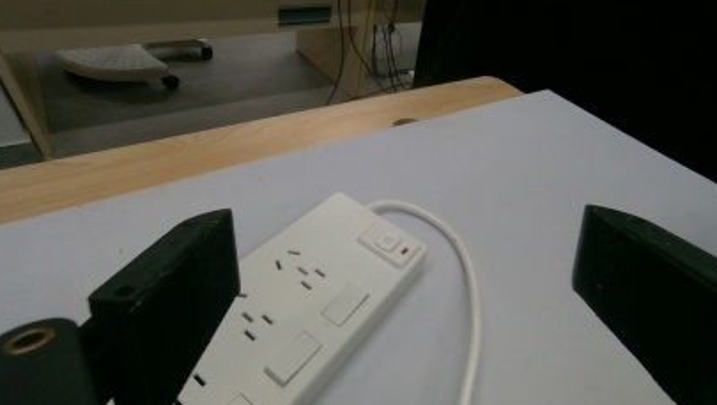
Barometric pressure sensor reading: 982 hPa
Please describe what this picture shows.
A white power strip with a cable lies on a pale surface between two dark gripper fingers, with a wood-coloured edge and office furniture visible behind it.

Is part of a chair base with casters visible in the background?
Yes, it is.

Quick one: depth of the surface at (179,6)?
Roughly 46.4 in from the viewpoint.

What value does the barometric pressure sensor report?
982 hPa

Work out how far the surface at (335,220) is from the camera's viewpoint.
It's roughly 11.0 in from the lens.

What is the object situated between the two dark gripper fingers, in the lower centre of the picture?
A white power strip

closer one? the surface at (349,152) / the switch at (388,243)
Looks like the switch at (388,243).

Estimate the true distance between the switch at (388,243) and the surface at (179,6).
roughly 49.1 in

